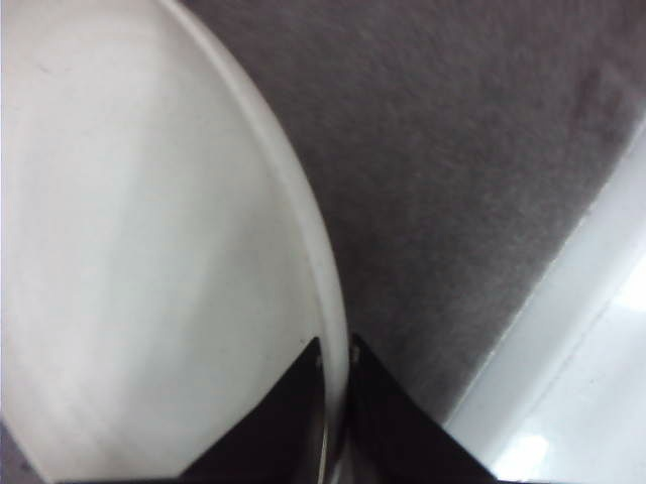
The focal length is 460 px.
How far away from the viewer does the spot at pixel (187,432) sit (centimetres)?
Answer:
17.0 cm
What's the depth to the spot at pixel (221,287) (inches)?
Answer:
5.9 in
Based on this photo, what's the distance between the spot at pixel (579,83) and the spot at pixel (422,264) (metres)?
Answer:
0.069 m
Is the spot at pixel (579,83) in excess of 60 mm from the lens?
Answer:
Yes
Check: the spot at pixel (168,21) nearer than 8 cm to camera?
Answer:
No
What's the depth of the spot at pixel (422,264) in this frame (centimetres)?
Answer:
14.9 cm
